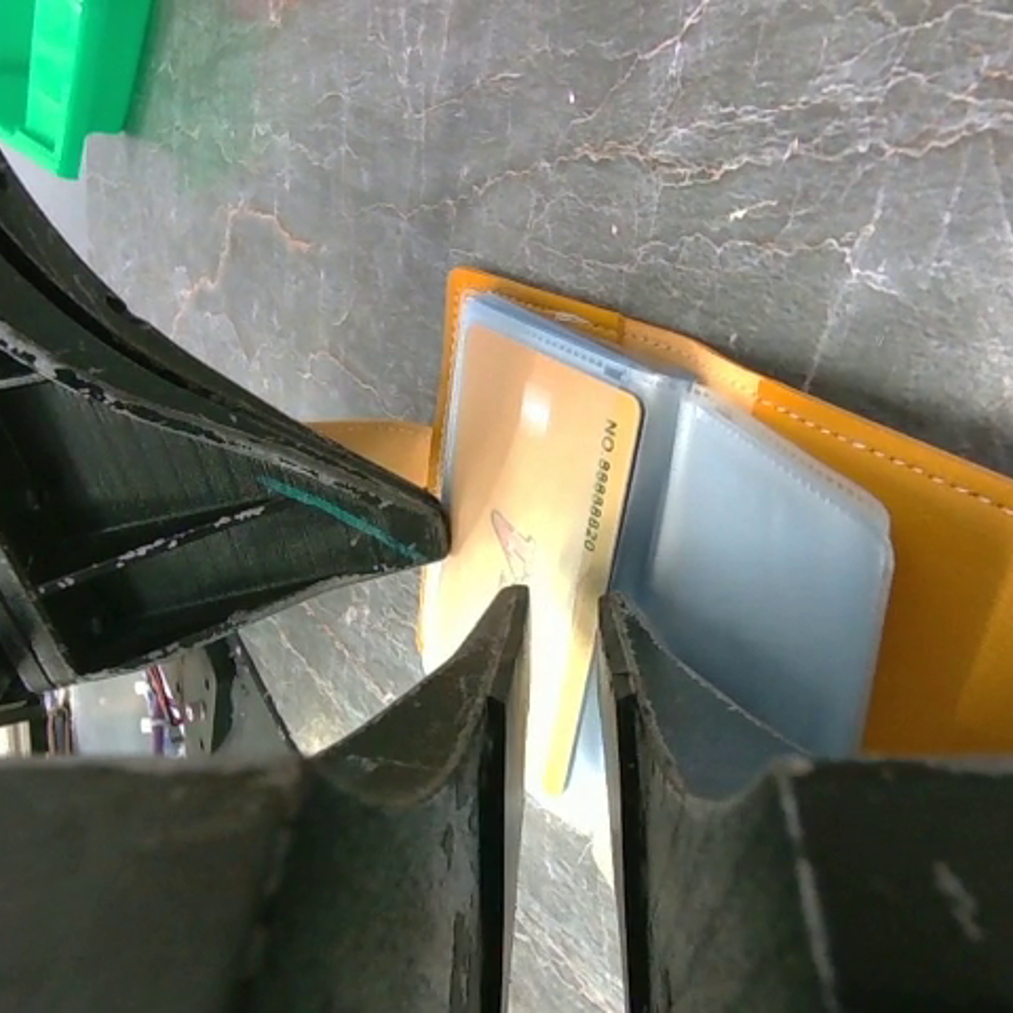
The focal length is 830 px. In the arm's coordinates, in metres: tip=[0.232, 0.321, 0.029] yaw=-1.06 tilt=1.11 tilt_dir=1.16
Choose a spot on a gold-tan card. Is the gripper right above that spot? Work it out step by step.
Gold-tan card: at (541, 437)
Spot straight below the gripper: (577, 604)
Error right in the image ≈ -0.010 m
Error up in the image ≈ 0.031 m
Image right, in the arm's axes = (cos(yaw), sin(yaw)) = (cos(-1.06), sin(-1.06)) = (0.489, -0.872)
Image up, in the arm's axes = (-sin(yaw), cos(yaw)) = (0.872, 0.489)
Move = error right × image right + error up × image up = -0.010 × (0.489, -0.872) + 0.031 × (0.872, 0.489) = (0.022, 0.024) m
Target = tip + move = (0.232, 0.321) + (0.022, 0.024) = (0.254, 0.345) m
Length of the move = √(0.022² + 0.024²) = 0.033 m
Lined up (within 0.02 m)? 0.033 ≥ 0.02, so no
